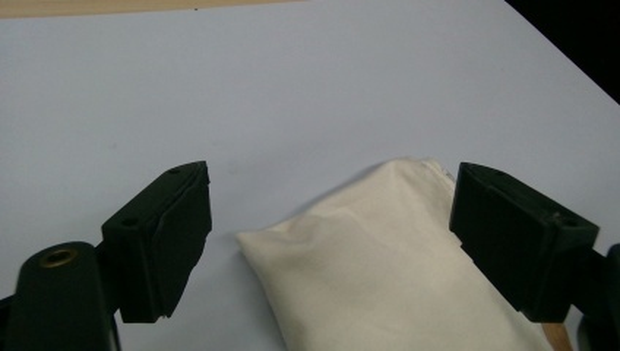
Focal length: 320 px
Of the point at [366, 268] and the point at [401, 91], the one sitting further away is the point at [401, 91].
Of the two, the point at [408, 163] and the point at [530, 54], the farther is the point at [530, 54].
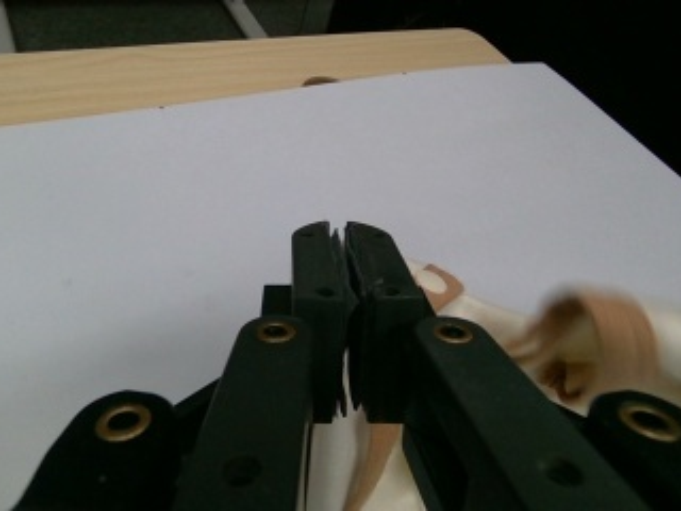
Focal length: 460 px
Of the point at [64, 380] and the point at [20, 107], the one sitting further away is the point at [20, 107].
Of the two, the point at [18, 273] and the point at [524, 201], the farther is the point at [524, 201].
